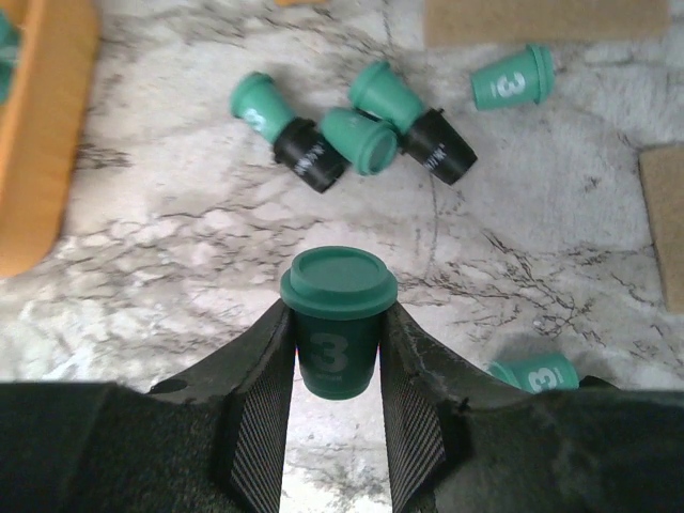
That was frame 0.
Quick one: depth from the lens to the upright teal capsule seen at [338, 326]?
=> 12.2 cm
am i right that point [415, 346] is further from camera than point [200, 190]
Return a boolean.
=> False
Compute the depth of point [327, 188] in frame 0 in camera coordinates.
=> 27.3 cm
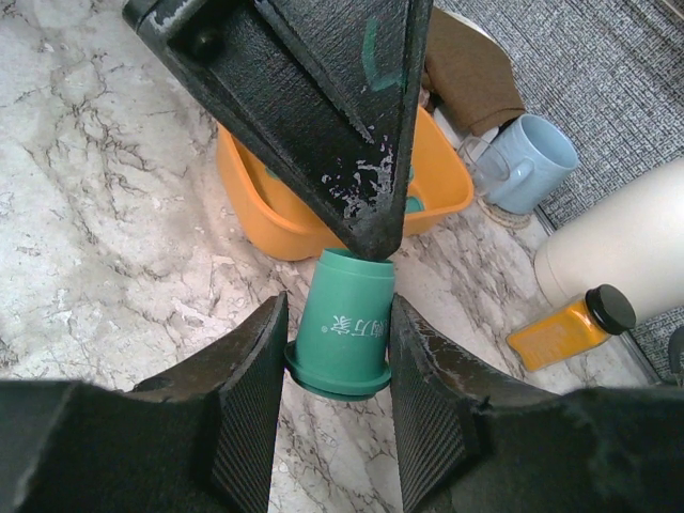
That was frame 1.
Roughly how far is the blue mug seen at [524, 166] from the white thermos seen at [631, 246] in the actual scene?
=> 13.4 cm
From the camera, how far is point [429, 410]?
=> 7.6 cm
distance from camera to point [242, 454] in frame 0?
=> 6.8 cm
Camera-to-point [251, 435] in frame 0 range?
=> 7.5 cm
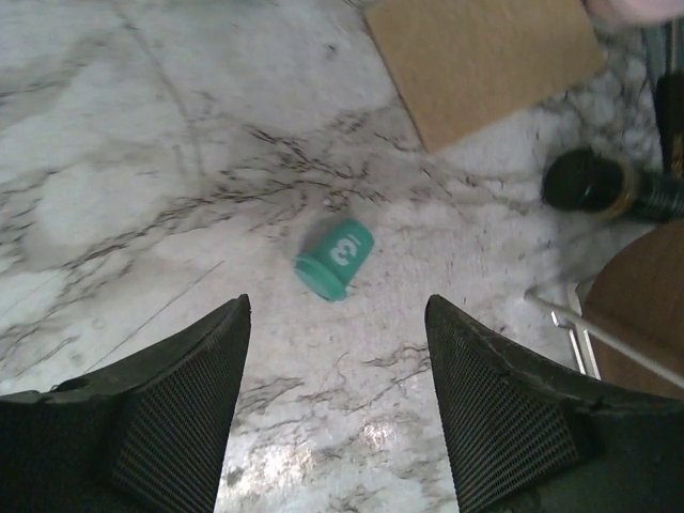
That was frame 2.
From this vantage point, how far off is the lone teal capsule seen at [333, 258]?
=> 22.8 cm
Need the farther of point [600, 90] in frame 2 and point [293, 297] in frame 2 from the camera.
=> Point [600, 90] in frame 2
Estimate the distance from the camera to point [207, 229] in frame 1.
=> 34.8 cm
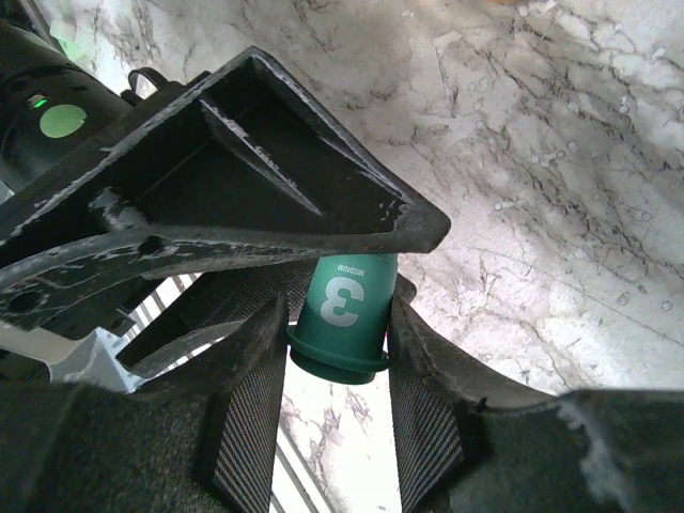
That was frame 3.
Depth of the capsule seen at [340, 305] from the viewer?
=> 12.8 cm
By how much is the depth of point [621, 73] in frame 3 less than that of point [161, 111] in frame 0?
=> 6.7 cm
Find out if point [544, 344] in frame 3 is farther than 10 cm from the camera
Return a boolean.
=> True
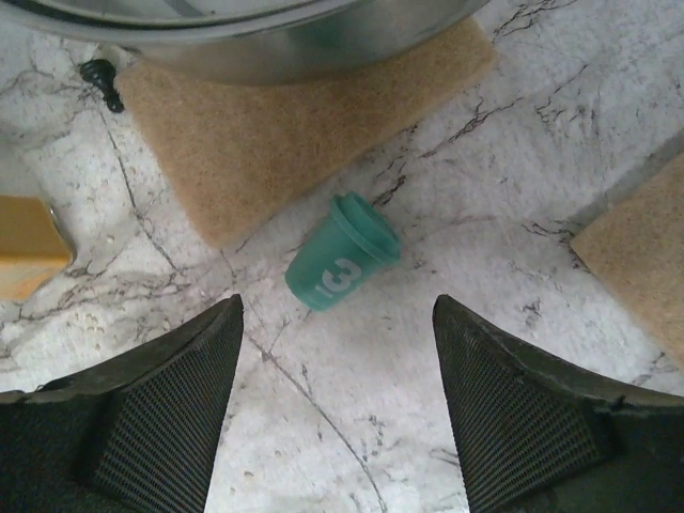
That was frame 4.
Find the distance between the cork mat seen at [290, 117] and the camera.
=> 18.4 cm
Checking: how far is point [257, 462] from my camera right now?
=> 19.3 cm
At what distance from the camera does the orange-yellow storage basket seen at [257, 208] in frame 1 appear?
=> 30.3 cm
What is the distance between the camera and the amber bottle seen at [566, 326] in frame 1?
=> 37.1 cm
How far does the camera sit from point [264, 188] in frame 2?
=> 25.0 cm
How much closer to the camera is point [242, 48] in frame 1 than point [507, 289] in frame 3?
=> 17.3 cm
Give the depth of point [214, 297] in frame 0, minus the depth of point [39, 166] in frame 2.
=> 6.4 cm
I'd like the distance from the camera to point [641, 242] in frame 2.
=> 22.0 cm
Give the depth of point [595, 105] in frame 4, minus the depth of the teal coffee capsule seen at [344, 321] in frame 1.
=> 4.3 cm
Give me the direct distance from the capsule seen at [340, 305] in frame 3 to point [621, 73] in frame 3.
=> 23.3 cm
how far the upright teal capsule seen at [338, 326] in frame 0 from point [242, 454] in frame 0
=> 5.8 cm
